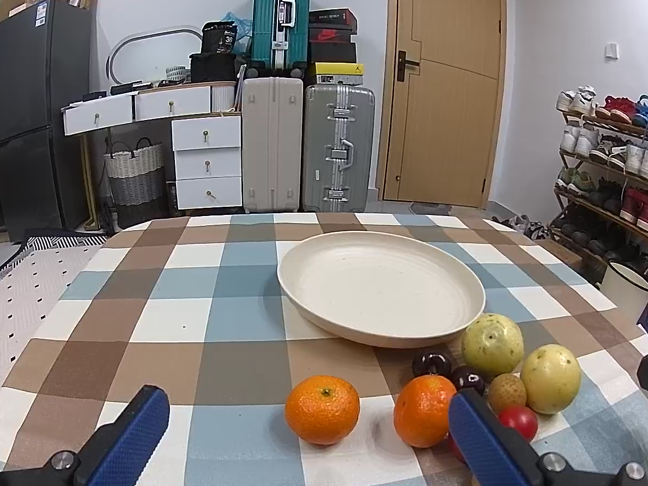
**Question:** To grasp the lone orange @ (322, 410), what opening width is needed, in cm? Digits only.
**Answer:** 4.1

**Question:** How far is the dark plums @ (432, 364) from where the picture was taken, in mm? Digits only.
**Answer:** 213

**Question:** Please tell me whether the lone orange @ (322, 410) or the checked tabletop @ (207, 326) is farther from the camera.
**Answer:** checked tabletop

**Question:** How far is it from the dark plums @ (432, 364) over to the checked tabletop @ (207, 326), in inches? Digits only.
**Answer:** 7.1

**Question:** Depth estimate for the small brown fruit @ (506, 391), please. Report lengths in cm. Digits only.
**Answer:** 18.3

